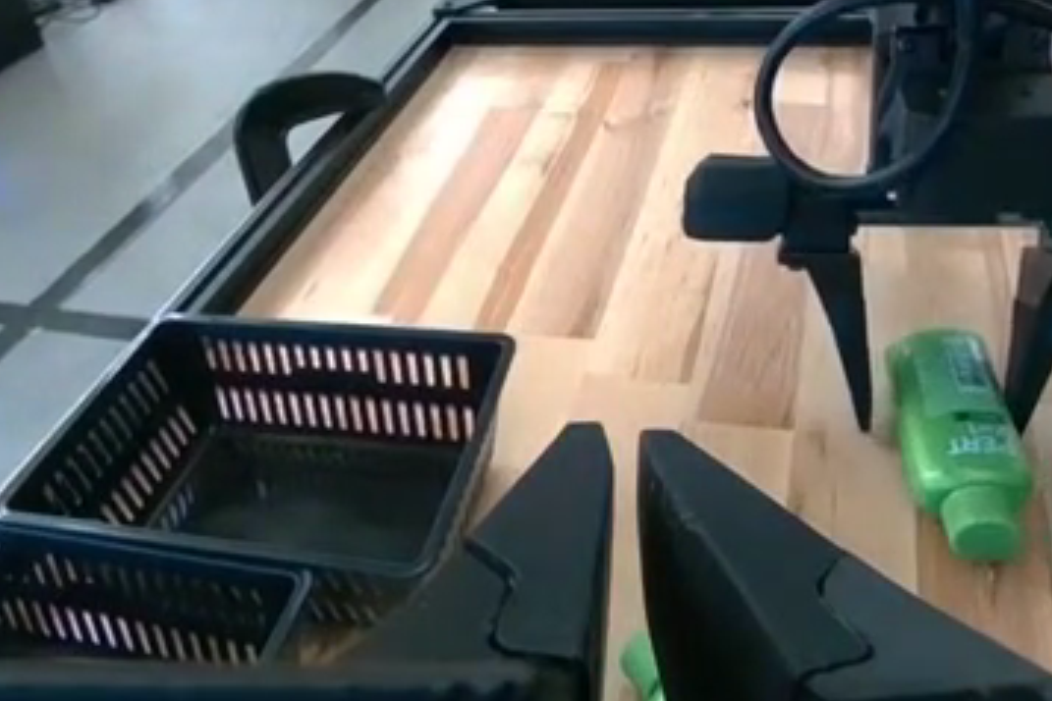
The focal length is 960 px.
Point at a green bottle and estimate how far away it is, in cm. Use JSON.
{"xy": [959, 443], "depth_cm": 32.9}
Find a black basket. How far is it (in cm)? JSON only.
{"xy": [272, 440], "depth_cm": 40.7}
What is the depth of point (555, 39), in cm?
71.9
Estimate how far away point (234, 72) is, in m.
2.936
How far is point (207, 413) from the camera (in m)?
0.410
